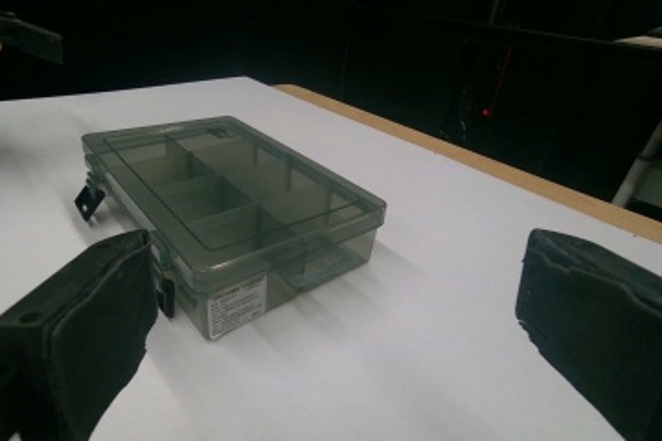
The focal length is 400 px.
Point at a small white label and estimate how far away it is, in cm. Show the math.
Pixel: (236, 307)
Edges: (208, 321), (266, 292)
Apparent size = √((266 - 208)² + (321 - 292)²) = 65 px
Actual size ≈ 3.4 cm
Depth = focal length · actual size / apparent size = 400 · 3.4 / 65 = 20.9 cm
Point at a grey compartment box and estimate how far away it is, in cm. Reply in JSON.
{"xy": [269, 203], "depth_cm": 25.6}
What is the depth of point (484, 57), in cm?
175.5
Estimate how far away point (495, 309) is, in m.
0.250
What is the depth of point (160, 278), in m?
0.211
